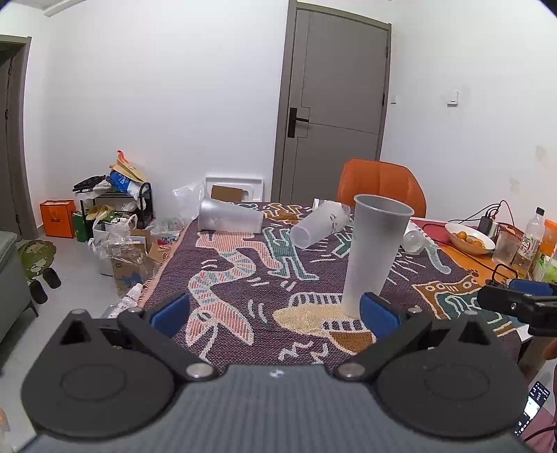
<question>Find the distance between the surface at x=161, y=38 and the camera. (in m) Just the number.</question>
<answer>1.413</answer>
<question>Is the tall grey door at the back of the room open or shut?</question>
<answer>Shut.</answer>
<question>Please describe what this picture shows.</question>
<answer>A dark gripper is positioned before a table with a patterned covering that holds several pale containers, in a white-walled room with an orange chair and a cluttered area on the floor.</answer>
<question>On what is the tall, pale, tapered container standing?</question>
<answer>On the patterned table covering.</answer>
